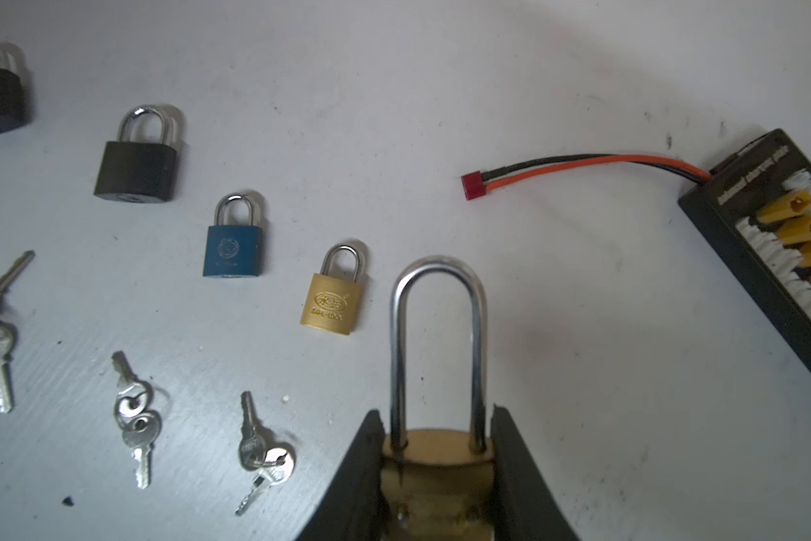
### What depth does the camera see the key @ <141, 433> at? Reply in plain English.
The key @ <141, 433> lies at roughly 152 millimetres from the camera.

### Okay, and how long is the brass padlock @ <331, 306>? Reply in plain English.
In the real world, the longest dimension of the brass padlock @ <331, 306> is about 43 millimetres.

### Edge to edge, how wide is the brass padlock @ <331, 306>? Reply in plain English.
To fit around the brass padlock @ <331, 306>, the fingers should spread 25 millimetres.

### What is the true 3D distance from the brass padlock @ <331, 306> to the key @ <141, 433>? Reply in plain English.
The distance from the brass padlock @ <331, 306> to the key @ <141, 433> is 103 millimetres.

